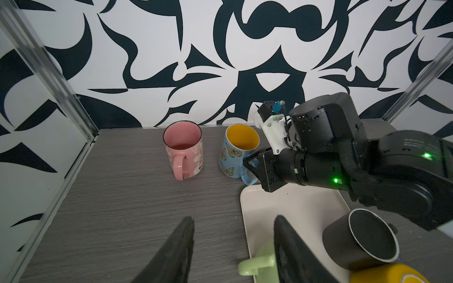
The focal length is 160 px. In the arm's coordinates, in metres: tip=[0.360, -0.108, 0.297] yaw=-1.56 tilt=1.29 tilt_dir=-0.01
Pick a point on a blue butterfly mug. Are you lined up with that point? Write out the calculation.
Blue butterfly mug: at (235, 152)
Going straight down, the gripper lands: below the image
Error right in the image ≈ 0.024 m
Error up in the image ≈ 0.201 m
Image right, in the arm's axes = (cos(yaw), sin(yaw)) = (cos(-1.56), sin(-1.56)) = (0.011, -1.000)
Image up, in the arm's axes = (-sin(yaw), cos(yaw)) = (1.000, 0.011)
Move = error right × image right + error up × image up = 0.024 × (0.011, -1.000) + 0.201 × (1.000, 0.011) = (0.201, -0.022) m
Target = tip + move = (0.360, -0.108) + (0.201, -0.022) = (0.561, -0.130) m
Length of the move = √(0.201² + (-0.022)²) = 0.202 m
Lined up (within 0.02 m)? 0.202 ≥ 0.02, so no
